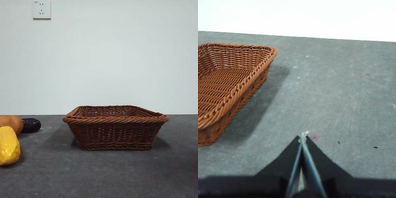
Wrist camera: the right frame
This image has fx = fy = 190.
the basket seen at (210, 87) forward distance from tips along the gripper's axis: 27 centimetres
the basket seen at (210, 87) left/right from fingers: left: 19 centimetres
